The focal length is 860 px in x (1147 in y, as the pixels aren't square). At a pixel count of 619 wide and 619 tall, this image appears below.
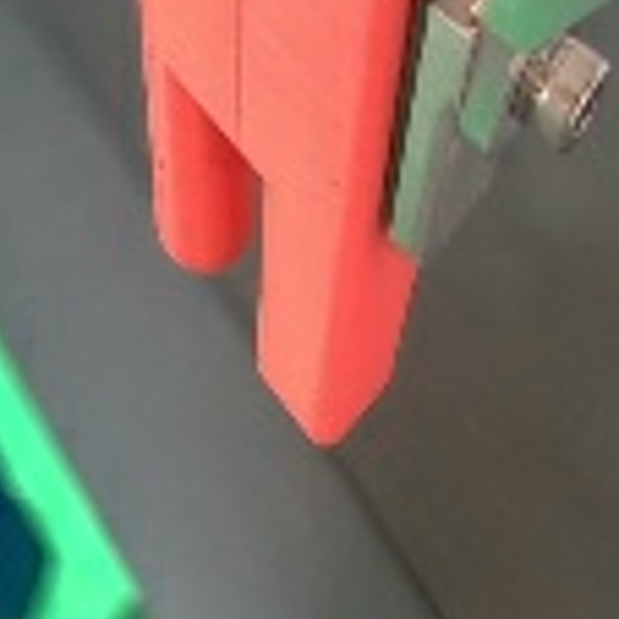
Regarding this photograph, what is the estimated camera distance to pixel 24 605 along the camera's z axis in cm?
32.9

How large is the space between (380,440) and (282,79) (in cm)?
28.5

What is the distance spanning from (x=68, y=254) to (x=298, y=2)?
0.375m

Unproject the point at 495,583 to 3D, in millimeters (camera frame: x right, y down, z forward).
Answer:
(77, 86, 376)

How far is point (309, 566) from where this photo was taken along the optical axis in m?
0.405

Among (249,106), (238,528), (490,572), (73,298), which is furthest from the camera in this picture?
(73,298)

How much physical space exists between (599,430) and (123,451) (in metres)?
0.219

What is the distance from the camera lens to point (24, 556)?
1.049 ft

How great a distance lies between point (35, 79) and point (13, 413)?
209 millimetres

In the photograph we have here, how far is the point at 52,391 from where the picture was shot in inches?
17.11

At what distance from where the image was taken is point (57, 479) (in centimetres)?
36.2

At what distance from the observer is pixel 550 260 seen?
35.7 centimetres

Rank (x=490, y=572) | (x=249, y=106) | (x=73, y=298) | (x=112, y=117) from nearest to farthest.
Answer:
1. (x=249, y=106)
2. (x=490, y=572)
3. (x=73, y=298)
4. (x=112, y=117)

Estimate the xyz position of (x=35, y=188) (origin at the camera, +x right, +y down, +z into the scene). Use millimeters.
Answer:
(-160, -53, 486)

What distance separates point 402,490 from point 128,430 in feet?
0.447

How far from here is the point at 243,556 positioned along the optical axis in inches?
15.97

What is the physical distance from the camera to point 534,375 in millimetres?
363

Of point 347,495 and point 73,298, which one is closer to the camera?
point 347,495

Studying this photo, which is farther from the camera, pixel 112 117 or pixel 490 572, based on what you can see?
pixel 112 117

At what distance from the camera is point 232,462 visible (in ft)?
1.390

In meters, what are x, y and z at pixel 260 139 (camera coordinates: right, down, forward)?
(-0.008, -0.022, 0.144)

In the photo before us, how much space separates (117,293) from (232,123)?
32.6cm

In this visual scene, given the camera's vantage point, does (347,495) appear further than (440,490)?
Yes
